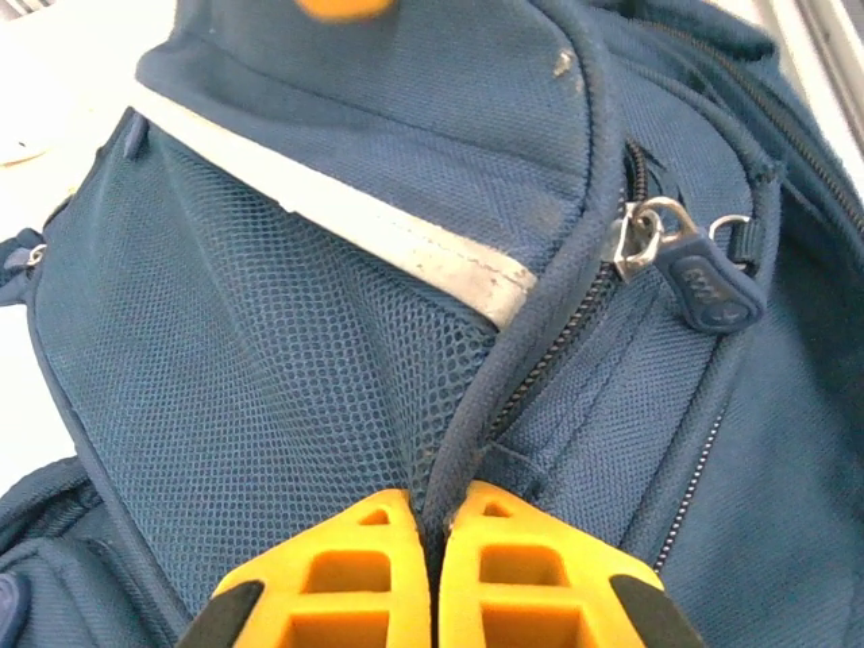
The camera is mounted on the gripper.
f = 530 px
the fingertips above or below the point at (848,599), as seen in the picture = Above
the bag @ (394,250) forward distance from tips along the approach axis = 21 mm
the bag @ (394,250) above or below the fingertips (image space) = Above
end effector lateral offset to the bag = Left: 8 mm
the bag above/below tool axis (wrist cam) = Up: 43 mm
